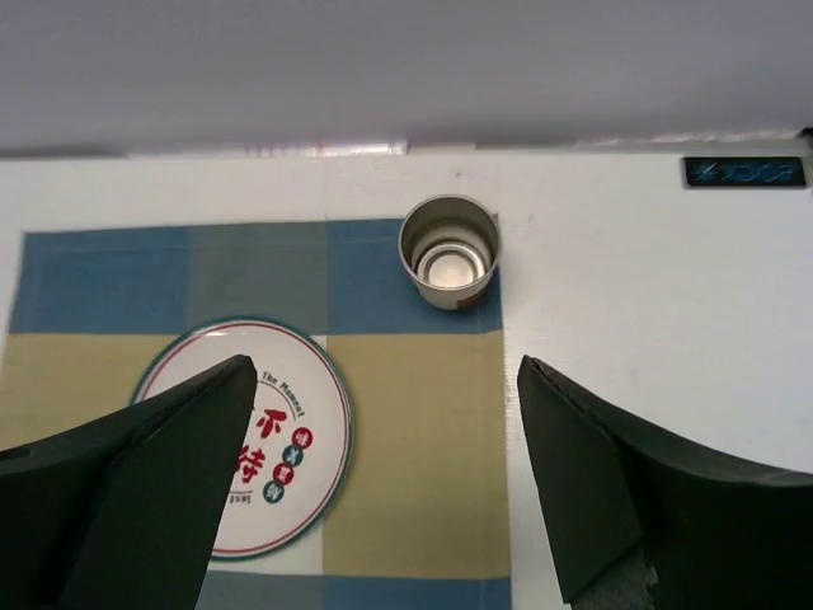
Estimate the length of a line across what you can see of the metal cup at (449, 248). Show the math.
Physical size ~ 9.5 cm
Opposite edges: (449, 196), (449, 309)
Size in the image = 309 - 196 = 113 px
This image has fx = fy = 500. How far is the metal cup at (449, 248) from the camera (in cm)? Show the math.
Depth = focal length * physical size / size in the image = 500 * 9.5 / 113 = 42.0 cm
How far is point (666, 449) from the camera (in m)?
0.081
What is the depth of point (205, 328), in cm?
44.8
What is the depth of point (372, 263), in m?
0.459
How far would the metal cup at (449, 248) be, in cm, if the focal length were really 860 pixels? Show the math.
Depth = focal length * physical size / size in the image = 860 * 9.5 / 113 = 72.3 cm
